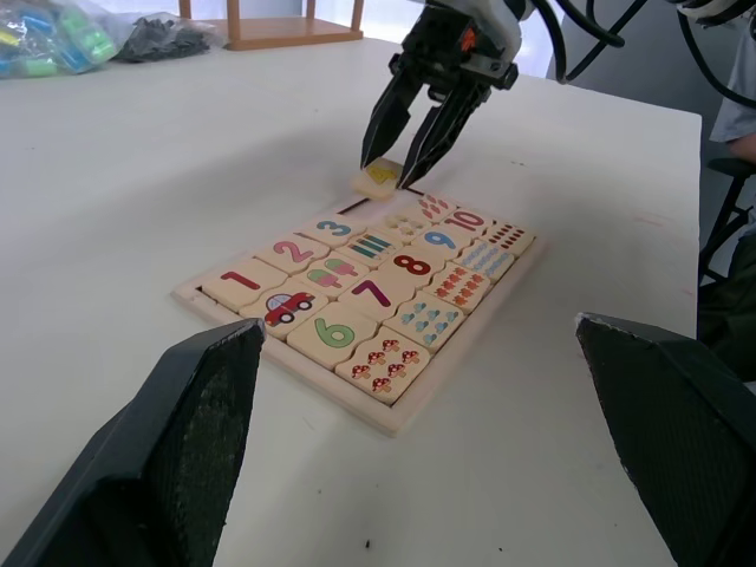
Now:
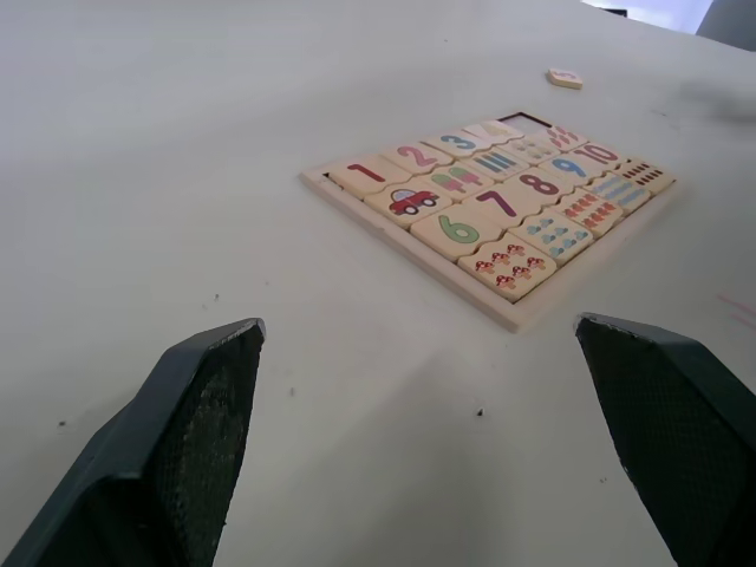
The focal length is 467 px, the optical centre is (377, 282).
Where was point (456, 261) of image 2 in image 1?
[333, 369]
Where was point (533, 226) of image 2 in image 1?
[407, 314]
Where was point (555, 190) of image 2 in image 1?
[427, 269]
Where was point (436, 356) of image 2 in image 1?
[316, 484]
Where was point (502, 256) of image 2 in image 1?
[378, 356]
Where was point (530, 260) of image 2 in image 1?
[405, 354]
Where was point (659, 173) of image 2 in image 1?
[521, 232]
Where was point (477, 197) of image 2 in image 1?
[353, 291]
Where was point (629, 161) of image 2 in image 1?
[494, 223]
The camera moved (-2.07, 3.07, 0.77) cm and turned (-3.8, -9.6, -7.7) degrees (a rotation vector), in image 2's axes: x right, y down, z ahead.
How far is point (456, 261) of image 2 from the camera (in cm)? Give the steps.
In image 1: (333, 369)
Lens distortion: small
With the camera's turn undone = (333, 369) rotated by (3.8, 9.6, 7.7) degrees = (402, 336)
Parallax in y = 336 − 261 = 75 px
Pixels from centre = 336 − 282 = 54 px
Depth = (focal length × move down − pixels from centre × move ahead) ÷ parallax = (467 × 3.07 − 54 × 0.77) ÷ 75 = (1433.69 − 41.58) ÷ 75 = 1392.11 ÷ 75 = 18.6 cm
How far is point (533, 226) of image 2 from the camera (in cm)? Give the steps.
In image 1: (407, 314)
Lens distortion: small
With the camera's turn undone = (407, 314) rotated by (3.8, 9.6, 7.7) degrees = (484, 293)
Parallax in y = 293 − 226 = 67 px
Pixels from centre = 293 − 282 = 11 px
Depth = (focal length × move down − pixels from centre × move ahead) ÷ parallax = (467 × 3.07 − 11 × 0.77) ÷ 67 = (1433.69 − 8.47) ÷ 67 = 1425.22 ÷ 67 = 21.3 cm
